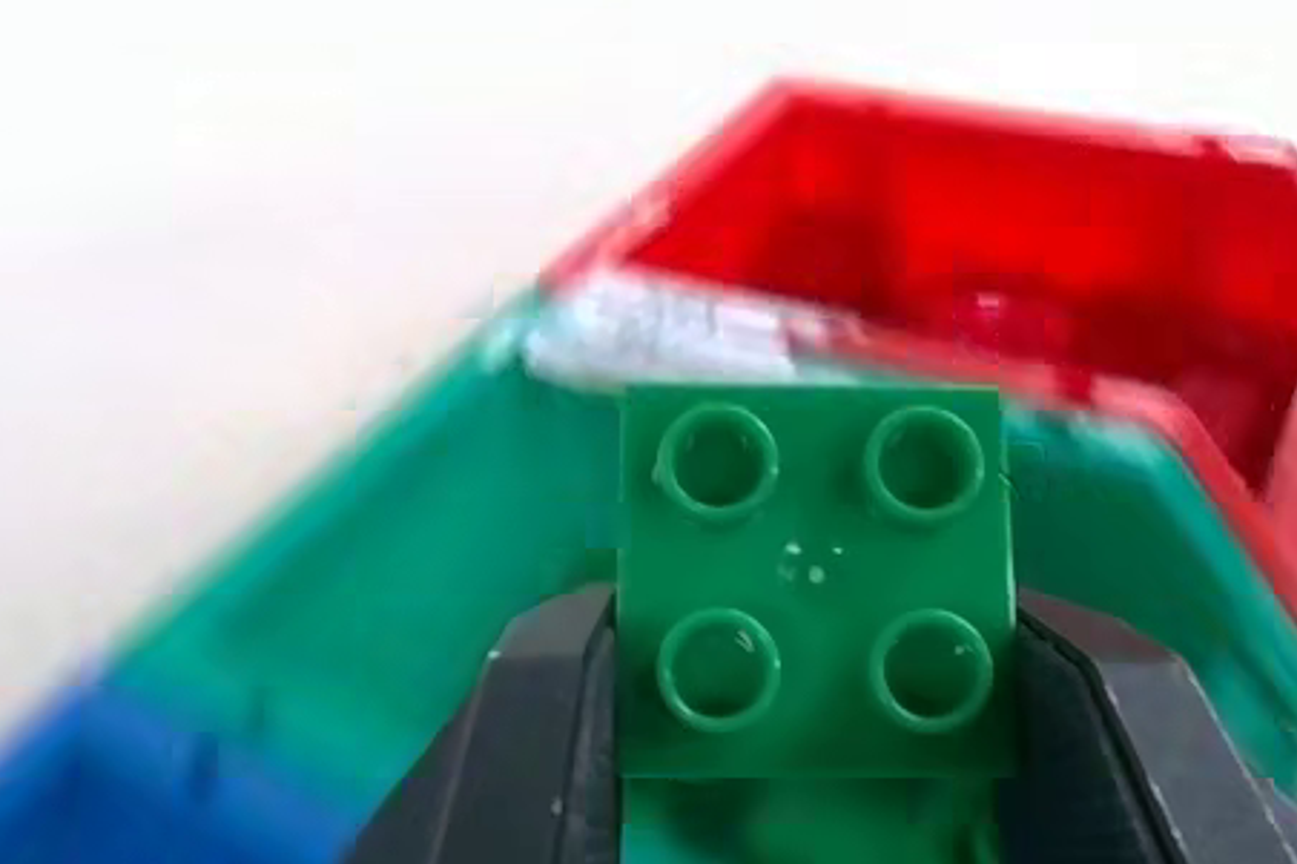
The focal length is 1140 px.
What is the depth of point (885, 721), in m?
0.086
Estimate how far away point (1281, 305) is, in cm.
27.3
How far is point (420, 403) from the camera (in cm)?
20.9
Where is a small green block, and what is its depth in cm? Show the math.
Position in the image: (816, 592)
Edge pixels: (618, 582), (1011, 582)
Apparent span = 1011 - 618 = 393 px
Actual span ~ 3.0 cm
Distance from the camera = focal length * actual span / apparent span = 1140 * 3.0 / 393 = 8.7 cm
